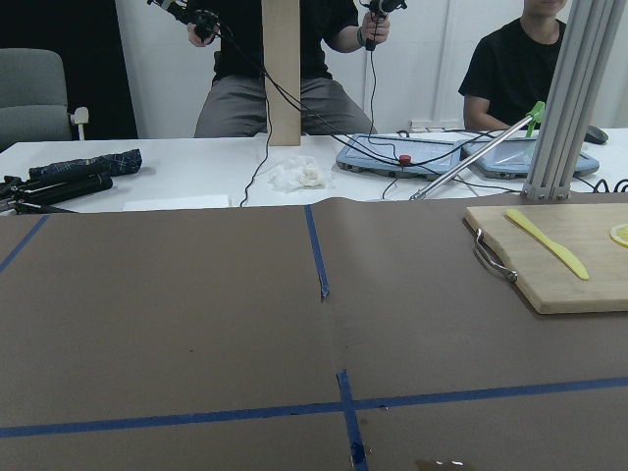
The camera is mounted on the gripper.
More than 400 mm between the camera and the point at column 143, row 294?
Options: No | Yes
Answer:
Yes
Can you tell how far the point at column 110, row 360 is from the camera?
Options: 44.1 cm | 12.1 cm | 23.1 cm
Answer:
44.1 cm
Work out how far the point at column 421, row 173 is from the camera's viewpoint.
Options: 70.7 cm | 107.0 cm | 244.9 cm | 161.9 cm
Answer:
107.0 cm
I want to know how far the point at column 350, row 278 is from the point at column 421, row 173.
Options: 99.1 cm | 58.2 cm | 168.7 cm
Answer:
58.2 cm
